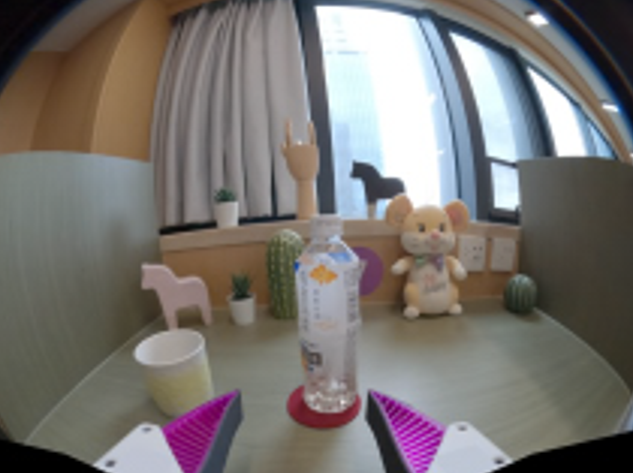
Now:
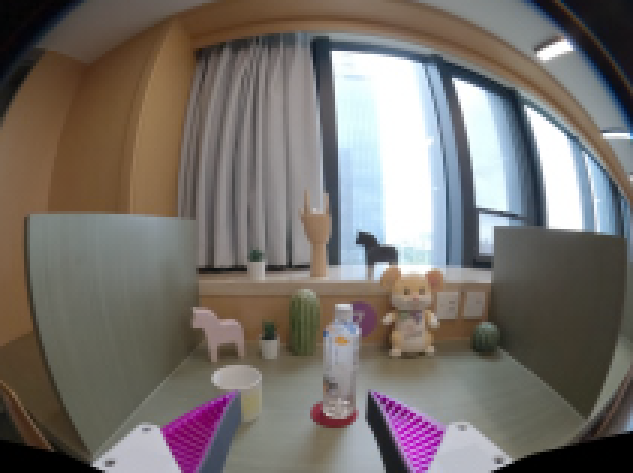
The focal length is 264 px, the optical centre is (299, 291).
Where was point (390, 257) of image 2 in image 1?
[396, 191]
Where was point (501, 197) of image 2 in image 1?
[511, 149]
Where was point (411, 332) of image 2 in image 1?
[431, 284]
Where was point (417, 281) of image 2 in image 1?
[435, 215]
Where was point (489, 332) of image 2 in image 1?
[525, 287]
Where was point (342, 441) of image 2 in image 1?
[333, 454]
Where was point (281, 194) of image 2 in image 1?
[262, 135]
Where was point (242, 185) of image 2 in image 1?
[216, 130]
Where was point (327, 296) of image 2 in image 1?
hidden
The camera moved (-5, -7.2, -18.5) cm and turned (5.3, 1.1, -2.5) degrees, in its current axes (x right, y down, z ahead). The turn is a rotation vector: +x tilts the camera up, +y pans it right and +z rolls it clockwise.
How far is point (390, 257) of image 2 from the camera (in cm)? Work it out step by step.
In image 1: (396, 191)
Lens distortion: too large to triangulate
Depth by eye ≈ 80.0 cm
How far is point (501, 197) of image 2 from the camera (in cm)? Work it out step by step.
In image 1: (511, 149)
Lens distortion: too large to triangulate
Depth by eye ≈ 122.2 cm
